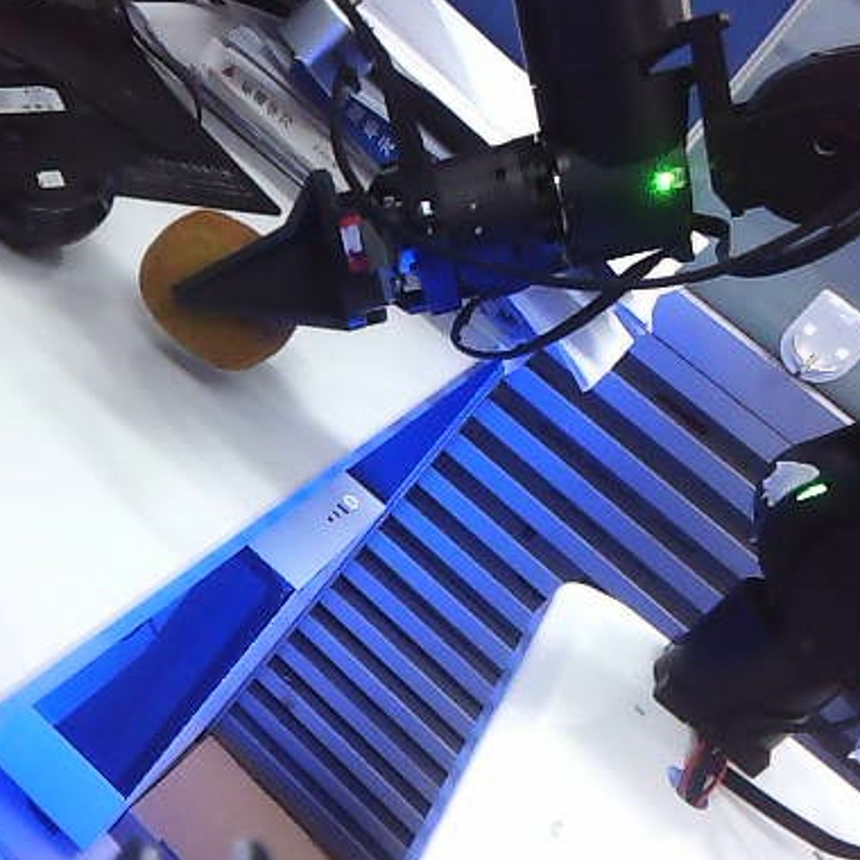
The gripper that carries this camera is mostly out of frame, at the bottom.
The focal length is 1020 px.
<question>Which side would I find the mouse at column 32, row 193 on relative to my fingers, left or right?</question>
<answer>left</answer>
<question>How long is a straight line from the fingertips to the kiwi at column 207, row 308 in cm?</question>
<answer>around 33.4 centimetres</answer>
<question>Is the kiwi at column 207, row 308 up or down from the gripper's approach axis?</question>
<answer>down</answer>
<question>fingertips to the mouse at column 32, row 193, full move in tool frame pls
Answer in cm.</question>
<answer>left 10.6 centimetres / down 3.8 centimetres / forward 36.8 centimetres</answer>
